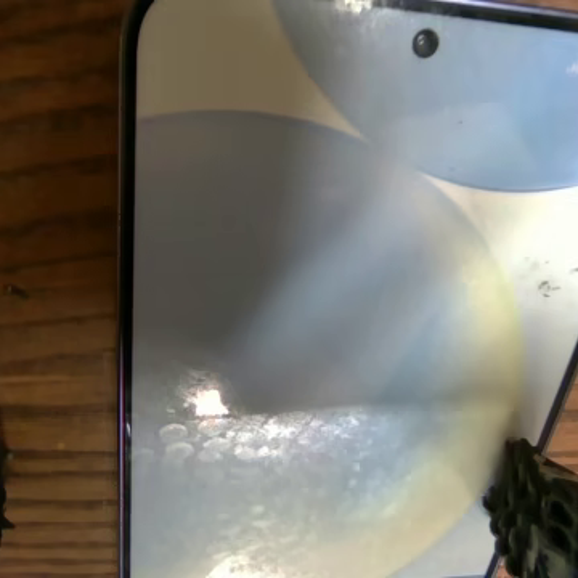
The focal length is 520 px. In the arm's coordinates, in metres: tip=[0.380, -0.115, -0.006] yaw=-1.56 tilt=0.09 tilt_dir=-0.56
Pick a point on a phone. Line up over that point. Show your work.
Phone: at (394, 151)
Spot straight below the gripper: (253, 465)
Gap right in the image ≈ 0.021 m
Gap up in the image ≈ 0.057 m
Image right, in the arm's axes = (cos(yaw), sin(yaw)) = (cos(-1.56), sin(-1.56)) = (0.011, -1.000)
Image up, in the arm's axes = (-sin(yaw), cos(yaw)) = (1.000, 0.011)
Move = gap right * image right + gap up * image up = 0.021 * (0.011, -1.000) + 0.057 * (1.000, 0.011) = (0.057, -0.020) m
Target = tip + move = (0.380, -0.115) + (0.057, -0.020) = (0.437, -0.135) m
Length of the move = sqrt(0.057^2 + (-0.020)^2) = 0.060 m
Already lined up (within 0.02 m)? 0.060 >= 0.02, so no
